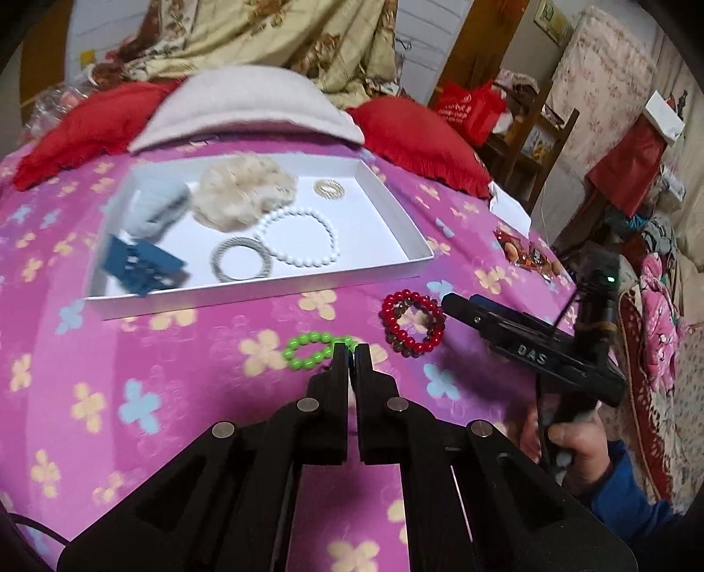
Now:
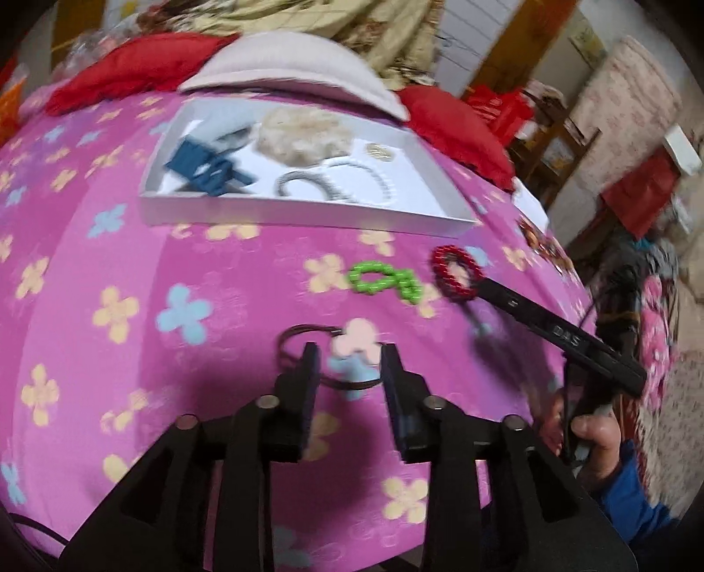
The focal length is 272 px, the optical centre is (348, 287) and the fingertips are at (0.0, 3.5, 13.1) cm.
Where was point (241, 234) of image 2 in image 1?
[180, 322]
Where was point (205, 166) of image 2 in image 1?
[130, 266]
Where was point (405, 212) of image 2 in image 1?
[343, 271]
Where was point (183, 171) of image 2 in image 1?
[115, 271]
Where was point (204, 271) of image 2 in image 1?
[150, 365]
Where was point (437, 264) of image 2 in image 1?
[388, 318]
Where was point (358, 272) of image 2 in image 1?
[293, 348]
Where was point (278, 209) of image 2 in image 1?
[206, 295]
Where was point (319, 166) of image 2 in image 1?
[258, 225]
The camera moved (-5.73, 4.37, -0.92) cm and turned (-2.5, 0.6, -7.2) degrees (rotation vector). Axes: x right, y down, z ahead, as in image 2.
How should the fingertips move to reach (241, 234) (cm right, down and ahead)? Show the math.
Match in image 1: (180, 322)
Lens distortion: too large to triangulate
Depth by eye: about 19.7 cm
Right of the camera: about -8.3 cm
Down from the camera: about -4.1 cm
From the fingertips = (right, down, depth) - fingertips = (-8.3, -4.1, 19.7) - (0.0, 3.5, 13.1) = (-8.3, -7.6, 6.6) cm
Between the fingers? no
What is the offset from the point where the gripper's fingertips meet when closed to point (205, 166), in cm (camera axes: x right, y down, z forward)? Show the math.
Match in image 1: (130, 266)
Lens distortion: too large to triangulate
Depth by eye: about 15.9 cm
Right of the camera: about -10.1 cm
Down from the camera: about -8.6 cm
From the fingertips = (right, down, depth) - fingertips = (-10.1, -8.6, 15.9) - (0.0, 3.5, 13.1) = (-10.1, -12.1, 2.8) cm
Between the fingers? no
